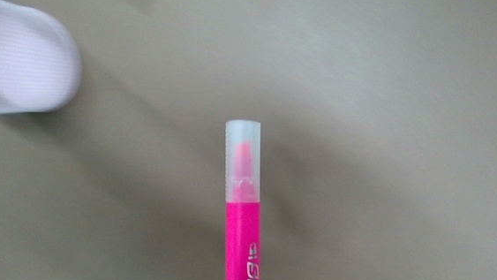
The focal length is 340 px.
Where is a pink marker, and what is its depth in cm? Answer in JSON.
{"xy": [242, 265], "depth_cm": 14.9}
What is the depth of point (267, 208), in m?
0.294
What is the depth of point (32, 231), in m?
0.330
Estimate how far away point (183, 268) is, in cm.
32.2
